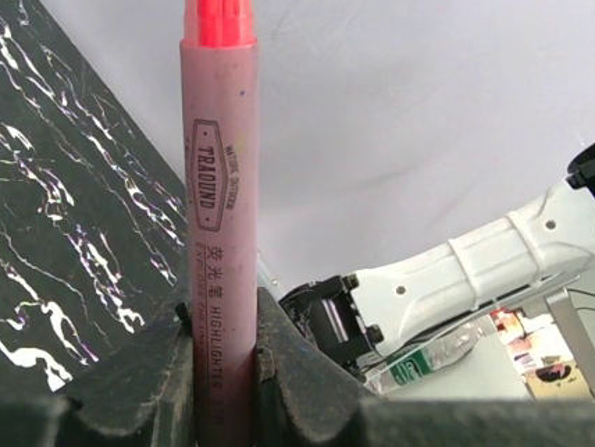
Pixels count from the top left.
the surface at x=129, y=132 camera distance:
25.1 inches
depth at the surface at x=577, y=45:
27.6 inches
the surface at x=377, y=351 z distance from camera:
19.1 inches
